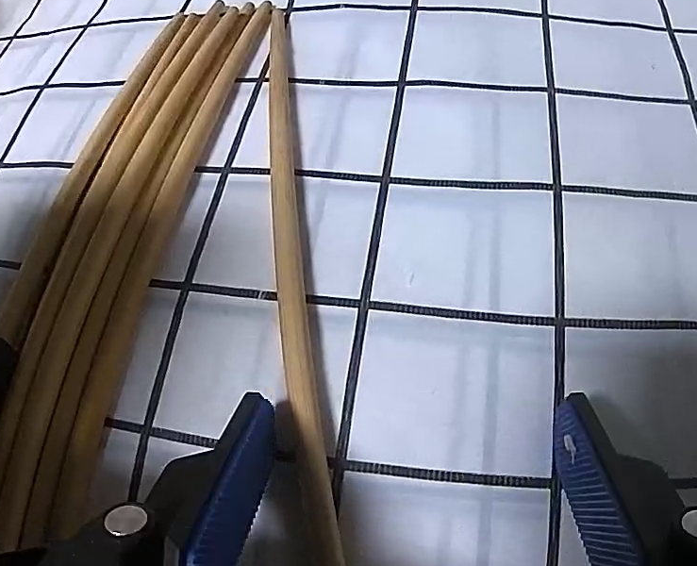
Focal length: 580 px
> I'm checking: the point at (465, 190) further than 2 inches from the camera?
yes
> camera to the point at (290, 421) distance pls
Report lengths in inches. A rough figure will do.
5
> How far away does the point at (462, 164) sit from the point where this was shot (inches)? A rough figure will do.
6
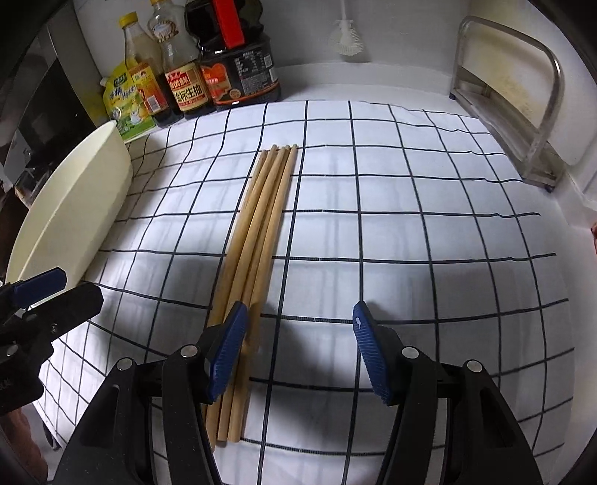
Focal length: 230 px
> I'm checking: the point at (165, 257) further than 3.7 inches from the camera?
yes
> camera to the point at (119, 244) distance pls
Report lengths in inches. A rough figure will do.
7
> How far away does the point at (240, 337) sit from the point where this was shot (inches)? A rough figure will do.
4
